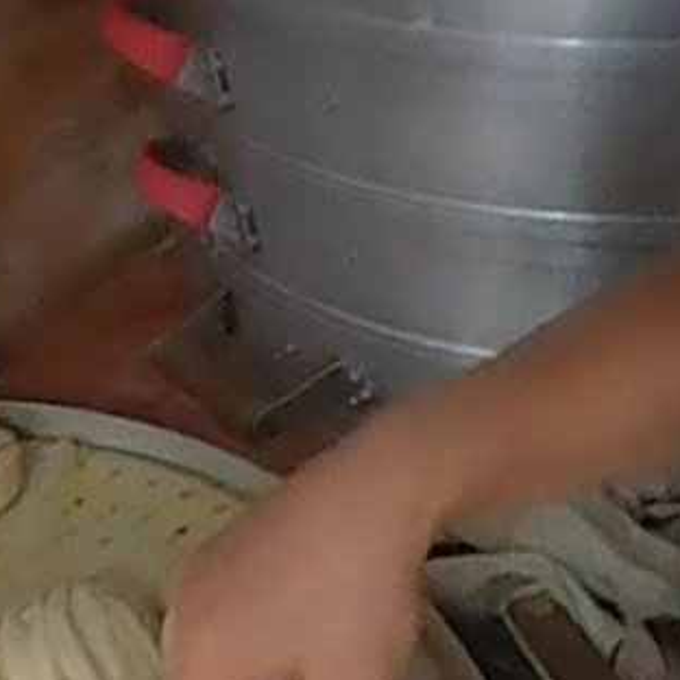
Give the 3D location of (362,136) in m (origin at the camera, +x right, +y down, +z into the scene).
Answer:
(0.013, -0.119, 0.744)

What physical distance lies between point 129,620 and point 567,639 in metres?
0.23

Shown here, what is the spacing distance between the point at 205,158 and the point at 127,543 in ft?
0.84

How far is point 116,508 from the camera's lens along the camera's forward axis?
2.553 ft

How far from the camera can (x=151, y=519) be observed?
767 mm

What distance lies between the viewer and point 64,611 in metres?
0.65

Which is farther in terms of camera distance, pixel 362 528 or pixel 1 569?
pixel 1 569

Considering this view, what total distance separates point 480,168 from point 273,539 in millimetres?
385

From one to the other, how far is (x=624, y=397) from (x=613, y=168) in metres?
0.31

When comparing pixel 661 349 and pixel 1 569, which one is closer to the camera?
pixel 661 349

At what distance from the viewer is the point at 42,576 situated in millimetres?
749

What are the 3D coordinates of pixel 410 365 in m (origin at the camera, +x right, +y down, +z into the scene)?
(0.045, 0.016, 0.821)

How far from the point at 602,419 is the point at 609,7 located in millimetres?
302

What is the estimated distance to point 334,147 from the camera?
753 mm

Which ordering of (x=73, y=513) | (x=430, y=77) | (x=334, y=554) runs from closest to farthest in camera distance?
(x=334, y=554), (x=430, y=77), (x=73, y=513)

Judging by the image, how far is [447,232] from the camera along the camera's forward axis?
760 mm

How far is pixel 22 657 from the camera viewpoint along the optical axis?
63.0cm

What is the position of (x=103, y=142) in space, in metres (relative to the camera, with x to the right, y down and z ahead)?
(-0.198, -0.165, 1.059)

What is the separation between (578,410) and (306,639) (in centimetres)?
11.4

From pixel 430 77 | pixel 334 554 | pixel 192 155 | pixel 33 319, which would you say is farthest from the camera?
pixel 33 319

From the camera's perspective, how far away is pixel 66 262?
3.293ft

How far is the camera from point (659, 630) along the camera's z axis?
2.287ft

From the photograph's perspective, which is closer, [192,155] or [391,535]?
[391,535]
